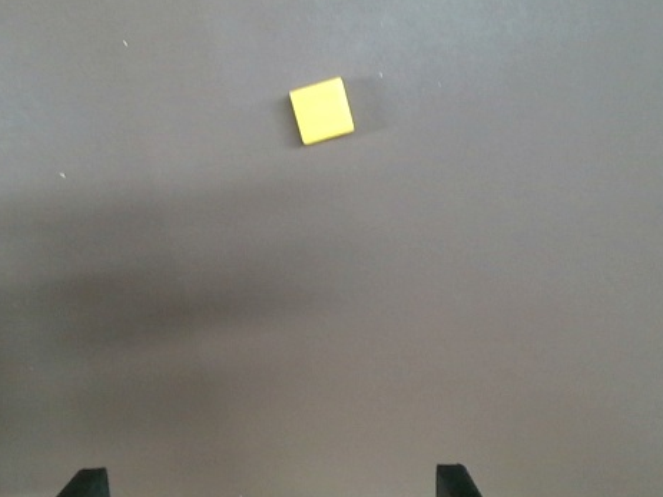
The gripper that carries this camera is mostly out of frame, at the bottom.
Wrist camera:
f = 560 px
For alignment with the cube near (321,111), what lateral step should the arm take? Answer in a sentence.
The lateral move that lines the hand up with the cube near (321,111) is 0.025 m to the right.

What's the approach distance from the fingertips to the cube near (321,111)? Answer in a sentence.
The approach depth from the fingertips to the cube near (321,111) is about 0.374 m.

